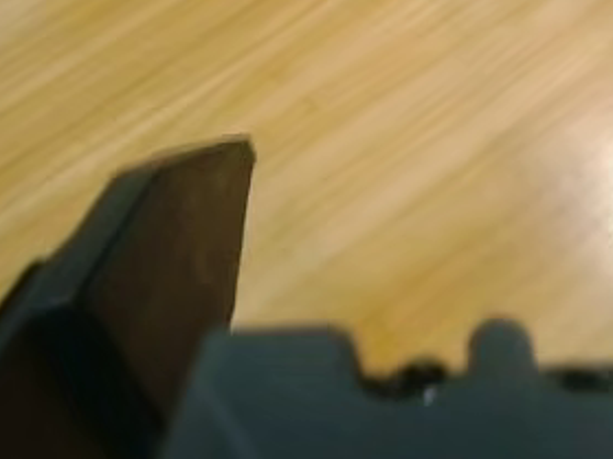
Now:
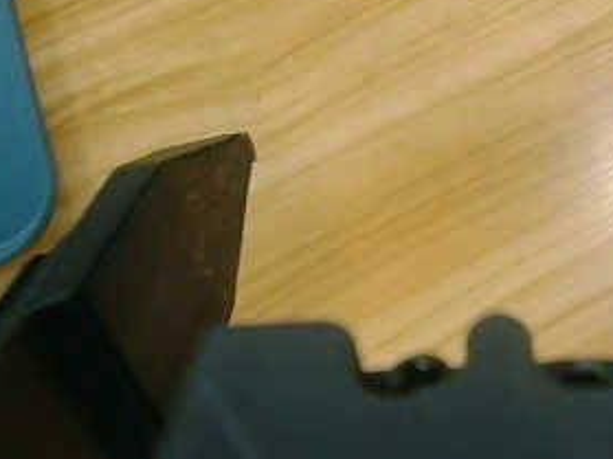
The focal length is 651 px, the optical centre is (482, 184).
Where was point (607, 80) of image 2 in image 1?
[542, 180]
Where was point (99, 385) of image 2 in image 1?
on the gripper
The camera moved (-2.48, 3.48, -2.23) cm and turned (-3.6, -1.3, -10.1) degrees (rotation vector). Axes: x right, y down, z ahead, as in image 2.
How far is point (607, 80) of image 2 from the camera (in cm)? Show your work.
In image 1: (542, 180)
Lens distortion: small
With the camera's turn undone = (542, 180) rotated by (3.6, 1.3, 10.1) degrees = (560, 151)
Disparity in y = 151 - 80 = 71 px
Pixels from centre = 151 - 184 = -33 px
Depth = (focal length * move down - pixels from centre * move ahead) / disparity = (651 * 3.48 - (-33) * (-2.23)) / 71 = (2265.48 - 73.59) / 71 = 2191.89 / 71 = 30.9 cm
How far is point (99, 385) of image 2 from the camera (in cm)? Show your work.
In image 1: it moves with the camera, so can't triangulate
Depth by eye: about 8.0 cm
